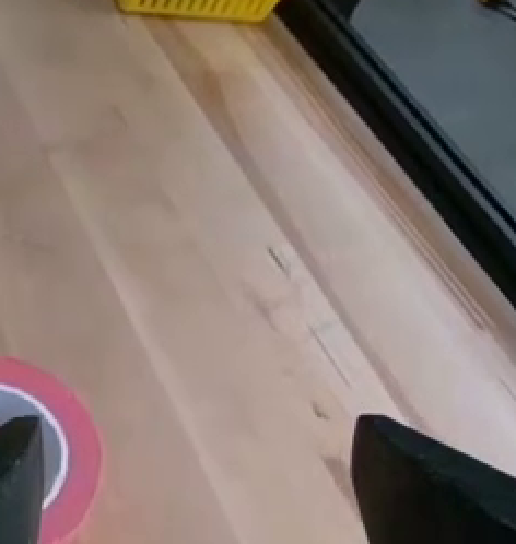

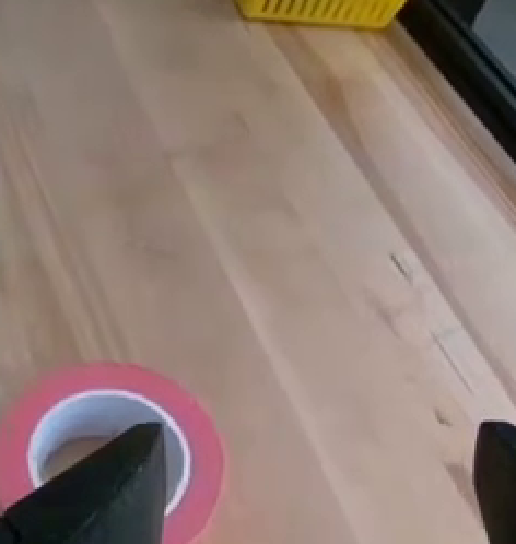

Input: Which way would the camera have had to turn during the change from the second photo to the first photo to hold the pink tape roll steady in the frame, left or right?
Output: Left.
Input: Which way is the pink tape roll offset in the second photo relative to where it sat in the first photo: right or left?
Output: Right.
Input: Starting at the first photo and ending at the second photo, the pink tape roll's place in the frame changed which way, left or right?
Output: Right.
